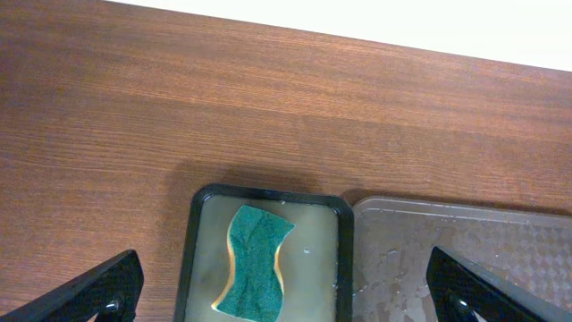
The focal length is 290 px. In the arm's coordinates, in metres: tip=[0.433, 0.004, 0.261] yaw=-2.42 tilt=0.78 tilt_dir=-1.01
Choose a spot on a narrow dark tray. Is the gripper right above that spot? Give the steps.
Narrow dark tray: at (227, 190)
Where the gripper would land: (251, 258)
Error right in the image: about -0.032 m
Error up in the image: about 0.077 m
Image right, in the arm's axes = (cos(yaw), sin(yaw)) = (cos(-2.42), sin(-2.42)) = (-0.751, -0.661)
Image up, in the arm's axes = (-sin(yaw), cos(yaw)) = (0.661, -0.751)
Move = error right * image right + error up * image up = -0.032 * (-0.751, -0.661) + 0.077 * (0.661, -0.751) = (0.075, -0.037) m
Target = tip + move = (0.433, 0.004) + (0.075, -0.037) = (0.508, -0.033) m
Distance to move = sqrt(0.075^2 + (-0.037)^2) = 0.084 m
Lined up (within 0.02 m)? 0.084 >= 0.02, so no
